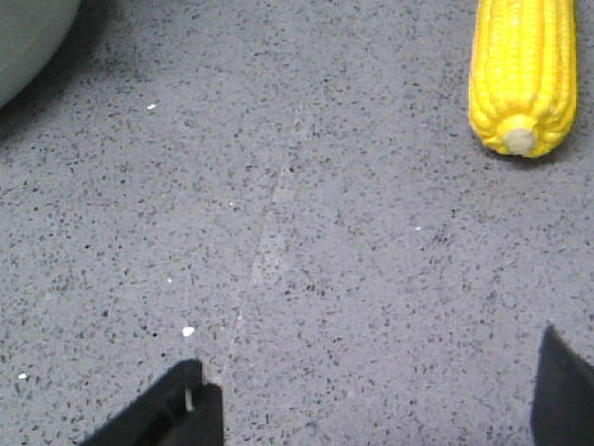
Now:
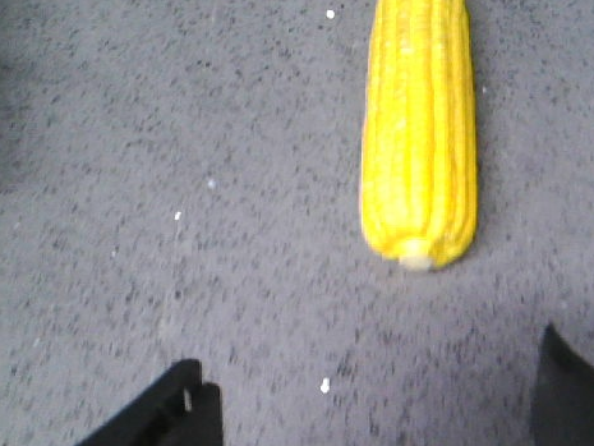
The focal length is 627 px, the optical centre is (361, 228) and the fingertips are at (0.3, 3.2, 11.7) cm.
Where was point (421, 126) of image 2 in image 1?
[533, 24]
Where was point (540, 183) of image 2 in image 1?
out of view
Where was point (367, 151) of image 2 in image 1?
[479, 48]
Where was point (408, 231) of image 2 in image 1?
[517, 105]
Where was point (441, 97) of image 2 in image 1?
[550, 6]
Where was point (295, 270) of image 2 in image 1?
[399, 158]
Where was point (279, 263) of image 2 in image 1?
[384, 152]
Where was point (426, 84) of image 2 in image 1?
out of view
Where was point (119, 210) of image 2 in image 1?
[245, 101]
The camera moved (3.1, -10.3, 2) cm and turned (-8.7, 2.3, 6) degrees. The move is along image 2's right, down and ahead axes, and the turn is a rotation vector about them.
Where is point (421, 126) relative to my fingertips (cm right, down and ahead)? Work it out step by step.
In image 1: (533, 24)
Lens distortion: small
Corrected for the turn = (533, 24) rotated by (8.7, -2.3, -6) degrees = (488, -102)
Disparity in y = -102 − 126 = -228 px
Pixels from centre = -102 − 228 = -330 px
Depth = (focal length × move down − pixels from centre × move ahead) / disparity = (627 × (-10.3) − (-330) × 2) / (-228) = (-6458.1 − (-660)) / (-228) = -5798.1 / (-228) = 25.4 cm
Right of the camera = (x − centre x) × depth / focal length = (421 − 361) × 25.4 / 627 = 2.4 cm
Down from the camera = (y − centre y) × depth / focal length = (126 − 228) × 25.4 / 627 = -4.1 cm
From the fingertips = (right, down, depth) − fingertips = (2.4, -4.1, 25.4) − (0.3, 3.2, 11.7) = (2.1, -7.3, 13.7) cm
Is that point where the fingertips would close? no
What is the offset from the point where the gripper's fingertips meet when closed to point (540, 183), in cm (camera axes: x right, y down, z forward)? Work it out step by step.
In image 1: out of view, so can't triangulate
Depth ≈ 29.6 cm
Right of the camera = (x − centre x) × depth / focal length = (540 − 361) × 29.6 / 627 = 8.5 cm
Down from the camera = (y − centre y) × depth / focal length = (183 − 228) × 29.6 / 627 = -2.1 cm
From the fingertips = (right, down, depth) − fingertips = (8.5, -2.1, 29.6) − (0.3, 3.2, 11.7) = (8.2, -5.3, 17.9) cm
Is that point where the fingertips would close? no
